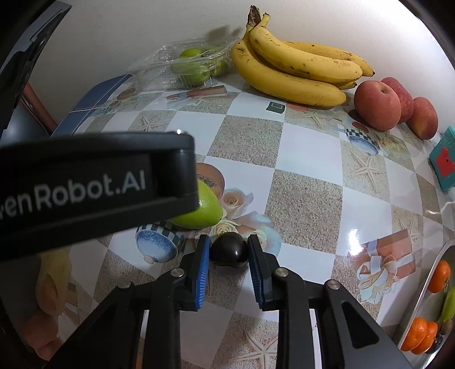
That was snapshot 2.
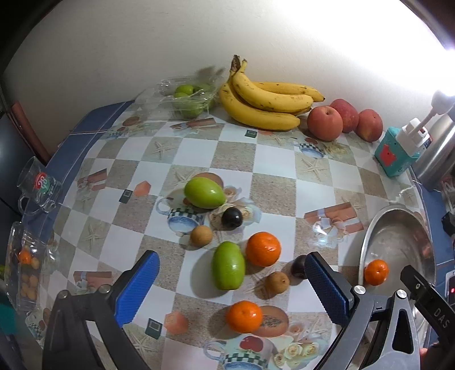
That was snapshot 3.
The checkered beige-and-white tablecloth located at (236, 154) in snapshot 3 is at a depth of 27.6 centimetres.
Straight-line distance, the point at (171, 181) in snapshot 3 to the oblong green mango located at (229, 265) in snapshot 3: 16.0 centimetres.
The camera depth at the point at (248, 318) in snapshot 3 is 14.0 centimetres.
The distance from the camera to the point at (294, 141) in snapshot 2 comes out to 15.9 centimetres.
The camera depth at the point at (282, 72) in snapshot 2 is 17.4 centimetres.
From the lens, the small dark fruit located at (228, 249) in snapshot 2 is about 10.9 centimetres away.
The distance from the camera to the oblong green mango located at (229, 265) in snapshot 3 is 16.5 centimetres.
